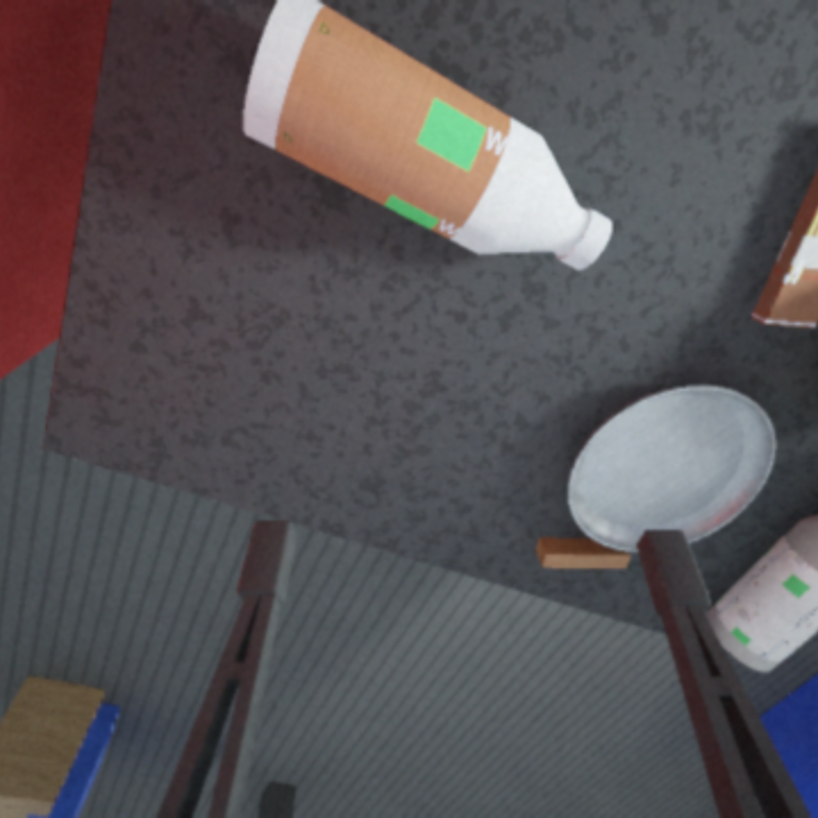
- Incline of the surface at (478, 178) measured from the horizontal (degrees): 3
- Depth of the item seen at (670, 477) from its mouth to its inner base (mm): 15
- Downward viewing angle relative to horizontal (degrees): 60
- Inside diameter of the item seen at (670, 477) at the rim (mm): 153
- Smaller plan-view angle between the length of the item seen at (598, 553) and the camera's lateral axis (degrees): 4
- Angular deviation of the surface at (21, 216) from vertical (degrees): 0
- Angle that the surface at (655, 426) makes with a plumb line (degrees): 90
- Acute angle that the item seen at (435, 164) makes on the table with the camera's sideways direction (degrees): 27
